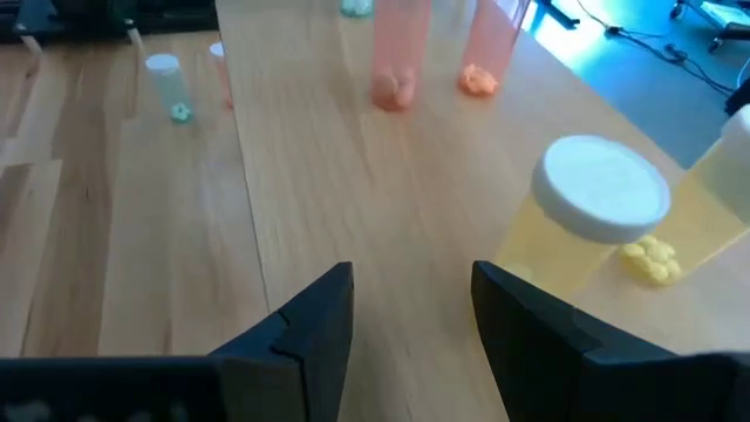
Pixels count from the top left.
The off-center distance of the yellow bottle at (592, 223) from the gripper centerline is 1.2 inches right.
